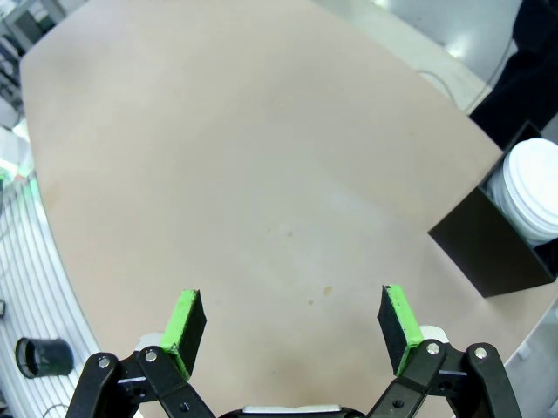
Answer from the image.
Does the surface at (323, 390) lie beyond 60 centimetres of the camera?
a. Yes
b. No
b
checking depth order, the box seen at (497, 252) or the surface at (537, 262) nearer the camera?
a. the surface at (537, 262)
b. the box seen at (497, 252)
a
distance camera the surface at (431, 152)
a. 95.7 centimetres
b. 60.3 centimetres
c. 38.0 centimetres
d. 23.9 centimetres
c
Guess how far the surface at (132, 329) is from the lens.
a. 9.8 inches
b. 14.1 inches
b
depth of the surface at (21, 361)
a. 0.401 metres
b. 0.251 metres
a
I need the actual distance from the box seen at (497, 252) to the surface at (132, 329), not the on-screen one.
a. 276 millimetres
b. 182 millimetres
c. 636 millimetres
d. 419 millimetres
d
